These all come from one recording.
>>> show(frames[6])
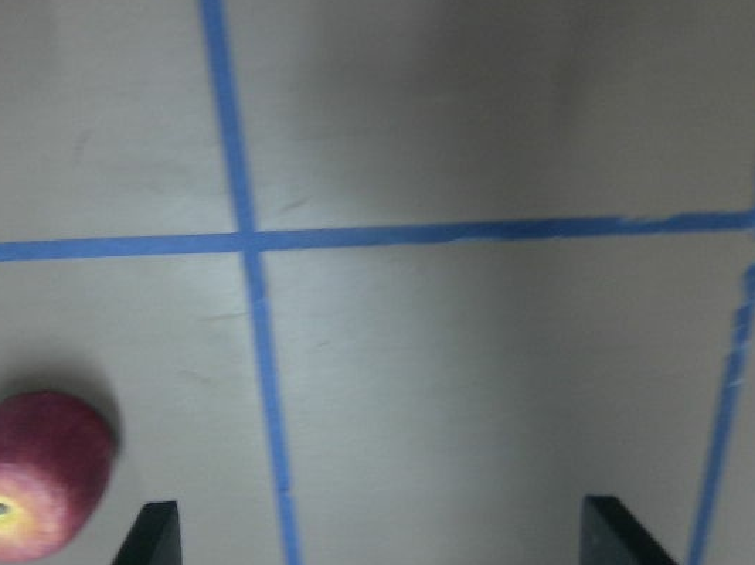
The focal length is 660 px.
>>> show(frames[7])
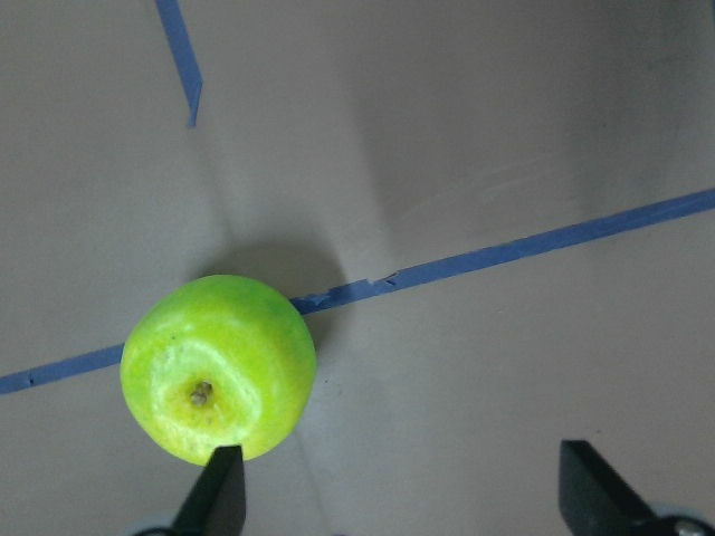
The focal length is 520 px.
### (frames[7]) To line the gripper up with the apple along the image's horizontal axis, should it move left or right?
left

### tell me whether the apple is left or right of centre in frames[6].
left

